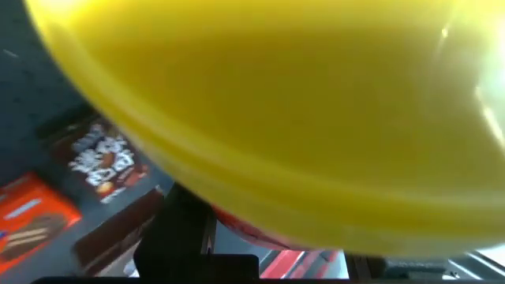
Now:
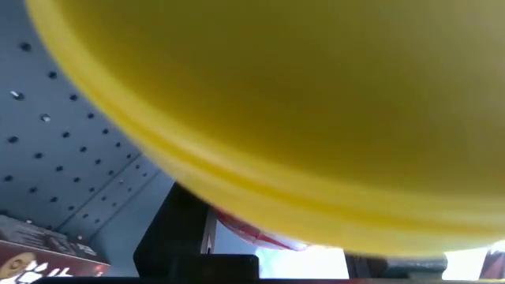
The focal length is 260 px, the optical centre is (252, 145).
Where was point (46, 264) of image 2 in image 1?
[124, 142]
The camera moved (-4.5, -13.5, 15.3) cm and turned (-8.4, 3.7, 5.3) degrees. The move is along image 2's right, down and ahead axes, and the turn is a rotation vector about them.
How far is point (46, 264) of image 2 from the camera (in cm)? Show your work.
Same point in image 1: (124, 142)
Lens distortion: small
Corrected for the turn = (124, 142) rotated by (8.4, -3.7, -5.3) degrees = (100, 116)
Parallax in y = 116 - 264 = -148 px
Pixels from centre = 116 - 145 = -29 px
Depth = (focal length × move down - pixels from centre × move ahead) / parallax = (260 × (-13.5) - (-29) × 15.3) / (-148) = (-3510 - (-443.7)) / (-148) = -3066.3 / (-148) = 20.7 cm
